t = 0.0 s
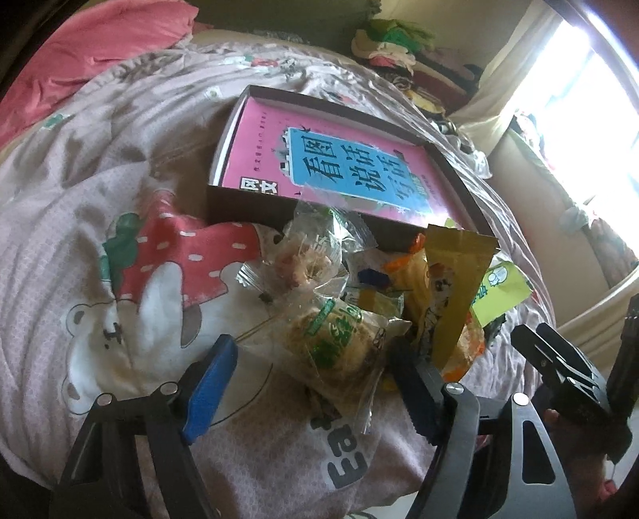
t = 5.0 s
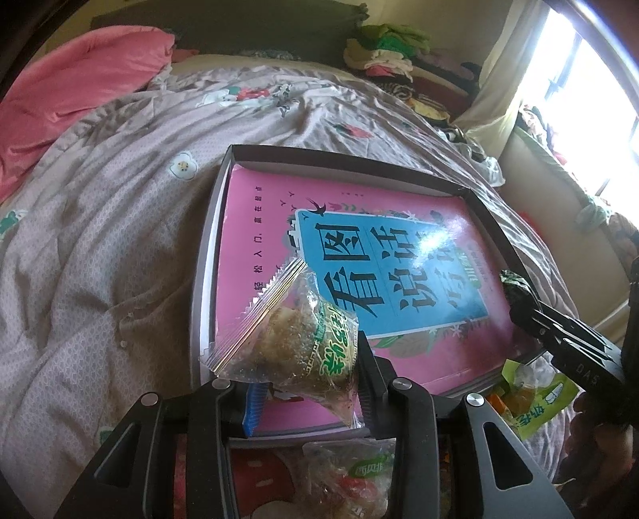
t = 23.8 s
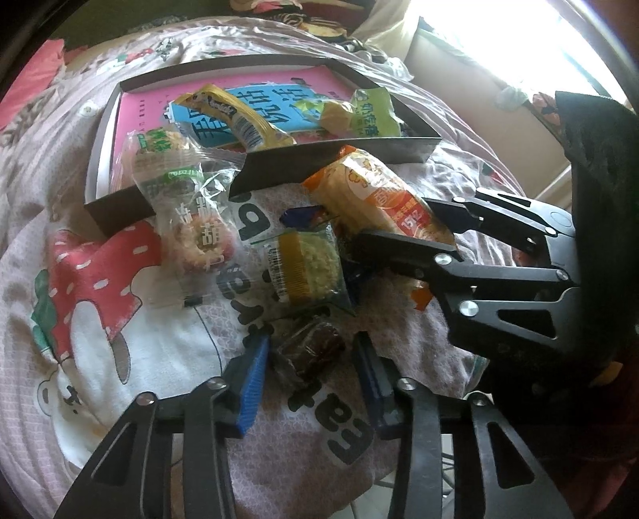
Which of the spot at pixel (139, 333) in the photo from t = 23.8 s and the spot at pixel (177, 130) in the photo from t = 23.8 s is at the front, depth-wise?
The spot at pixel (139, 333) in the photo from t = 23.8 s.
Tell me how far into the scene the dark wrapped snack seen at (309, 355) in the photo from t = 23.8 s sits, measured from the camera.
~0.104 m.
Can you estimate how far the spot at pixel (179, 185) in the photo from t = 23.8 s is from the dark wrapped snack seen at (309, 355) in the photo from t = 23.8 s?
~0.094 m.
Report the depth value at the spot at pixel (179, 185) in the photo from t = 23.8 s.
~0.091 m.
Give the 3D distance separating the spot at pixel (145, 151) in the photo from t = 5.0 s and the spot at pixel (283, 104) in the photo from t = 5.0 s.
~0.283 m.
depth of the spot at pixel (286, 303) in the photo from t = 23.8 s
~0.113 m.
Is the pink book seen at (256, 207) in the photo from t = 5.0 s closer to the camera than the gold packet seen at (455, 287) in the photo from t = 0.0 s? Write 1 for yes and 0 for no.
0
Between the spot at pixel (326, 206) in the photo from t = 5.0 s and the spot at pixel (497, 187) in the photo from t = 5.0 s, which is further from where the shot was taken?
The spot at pixel (497, 187) in the photo from t = 5.0 s.
